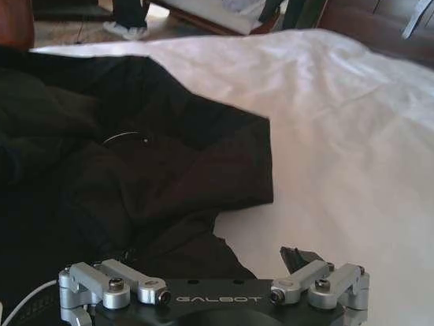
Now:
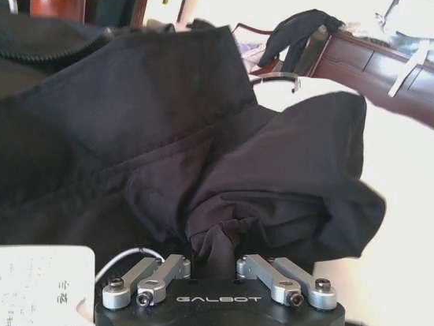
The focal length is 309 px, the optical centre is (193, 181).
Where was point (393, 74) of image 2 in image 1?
[407, 12]
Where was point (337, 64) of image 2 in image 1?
[345, 8]
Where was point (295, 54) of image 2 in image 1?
[297, 4]
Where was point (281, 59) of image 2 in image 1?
[282, 12]
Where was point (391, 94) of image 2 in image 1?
[405, 35]
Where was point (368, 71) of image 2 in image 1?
[378, 12]
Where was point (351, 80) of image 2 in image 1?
[359, 26]
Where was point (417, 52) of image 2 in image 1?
out of view
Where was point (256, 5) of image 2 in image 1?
out of view
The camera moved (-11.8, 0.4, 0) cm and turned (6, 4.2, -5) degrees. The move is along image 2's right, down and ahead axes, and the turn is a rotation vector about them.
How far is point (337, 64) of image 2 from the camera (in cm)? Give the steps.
Same point in image 1: (345, 8)
Lens distortion: small
With the camera's turn undone = (345, 8) rotated by (-6, -4.2, 5) degrees = (323, 65)
Shift in x = 323 - 337 = -14 px
Pixels from centre = 323 - 193 = 130 px
Depth = (focal length * move right - pixels from centre * move ahead) / shift = (309 * (-11.8) - 130 * 0) / (-14) = (-3646.2 - 0) / (-14) = -3646.2 / (-14) = 260.4 cm
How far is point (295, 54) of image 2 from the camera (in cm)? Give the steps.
Same point in image 1: (297, 4)
Lens distortion: small
With the camera's turn undone = (297, 4) rotated by (-6, -4.2, 5) degrees = (280, 56)
Shift in x = 280 - 295 = -15 px
Pixels from centre = 280 - 193 = 87 px
Depth = (focal length * move right - pixels from centre * move ahead) / shift = (309 * (-11.8) - 87 * 0) / (-15) = (-3646.2 - 0) / (-15) = -3646.2 / (-15) = 243.1 cm
